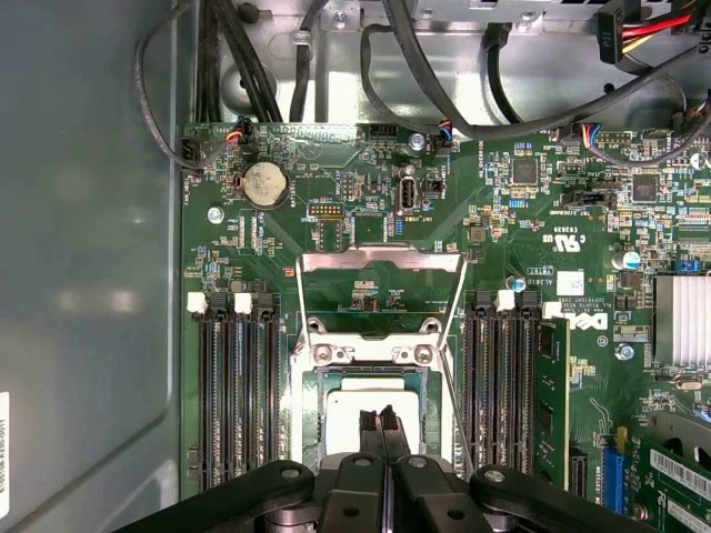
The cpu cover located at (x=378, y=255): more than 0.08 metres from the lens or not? yes
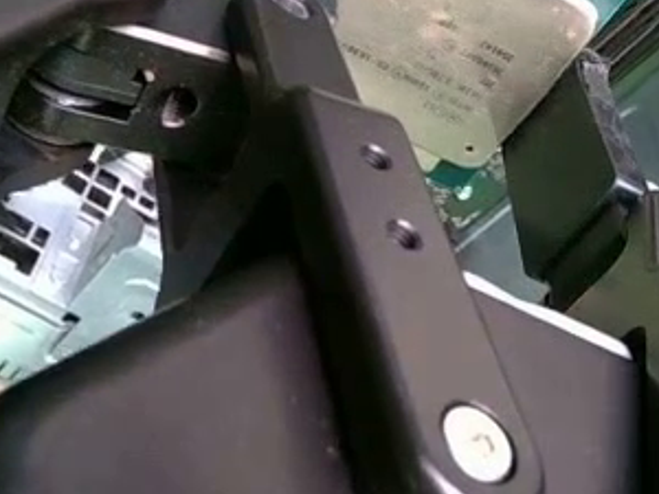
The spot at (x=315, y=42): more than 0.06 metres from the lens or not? yes
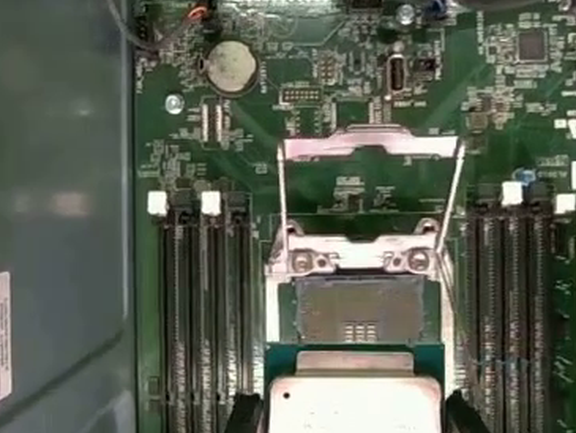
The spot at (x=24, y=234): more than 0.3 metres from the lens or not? no
